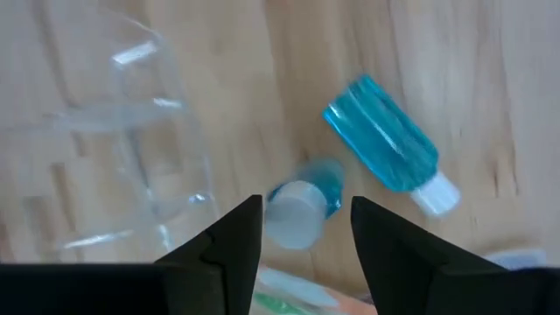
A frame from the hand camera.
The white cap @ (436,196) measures 2 centimetres across.
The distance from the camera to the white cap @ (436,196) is 16 centimetres.
